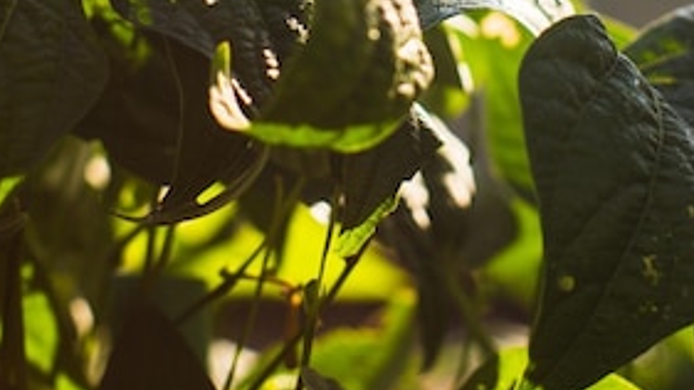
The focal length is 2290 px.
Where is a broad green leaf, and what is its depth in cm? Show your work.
Location: (623, 211)
Endpoints: (593, 18), (643, 349)
Size in pixels = √((643 - 593)² + (349 - 18)²) = 335 px
Real size ≈ 8.1 cm
Distance = focal length × real size / size in pixels = 2290 × 8.1 / 335 = 55.4 cm
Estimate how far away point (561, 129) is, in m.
0.559
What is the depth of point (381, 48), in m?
0.516
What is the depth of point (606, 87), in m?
0.574
